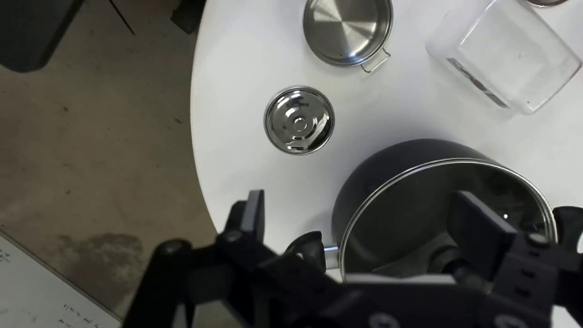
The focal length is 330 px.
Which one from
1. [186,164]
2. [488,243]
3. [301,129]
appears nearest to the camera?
[488,243]

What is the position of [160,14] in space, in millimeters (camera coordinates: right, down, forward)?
(-433, -490, 1098)

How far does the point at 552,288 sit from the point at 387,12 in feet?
1.179

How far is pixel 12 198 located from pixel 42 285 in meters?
0.389

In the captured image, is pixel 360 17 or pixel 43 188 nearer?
pixel 360 17

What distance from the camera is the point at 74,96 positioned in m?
1.195

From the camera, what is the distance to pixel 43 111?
3.978 ft

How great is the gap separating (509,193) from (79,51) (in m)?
1.298

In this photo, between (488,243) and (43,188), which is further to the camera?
(43,188)

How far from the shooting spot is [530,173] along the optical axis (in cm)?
47.6

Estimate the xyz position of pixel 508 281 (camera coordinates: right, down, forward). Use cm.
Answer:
(5.7, 3.1, 8.9)

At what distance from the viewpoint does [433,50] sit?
412mm

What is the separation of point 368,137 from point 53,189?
1.378 metres

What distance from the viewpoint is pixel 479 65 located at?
0.371m

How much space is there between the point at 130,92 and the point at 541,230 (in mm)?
1231

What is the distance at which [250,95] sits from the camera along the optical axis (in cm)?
44.1

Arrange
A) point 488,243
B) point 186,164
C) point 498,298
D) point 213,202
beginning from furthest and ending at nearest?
point 186,164 > point 213,202 > point 488,243 > point 498,298

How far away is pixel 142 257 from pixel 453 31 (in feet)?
4.923

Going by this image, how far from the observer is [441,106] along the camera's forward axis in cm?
44.4

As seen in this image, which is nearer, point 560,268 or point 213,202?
point 560,268

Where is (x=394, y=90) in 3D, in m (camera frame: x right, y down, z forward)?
(0.134, -0.096, 0.437)

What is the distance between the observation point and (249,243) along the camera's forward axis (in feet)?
0.365

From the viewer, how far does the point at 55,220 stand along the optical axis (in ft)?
4.556
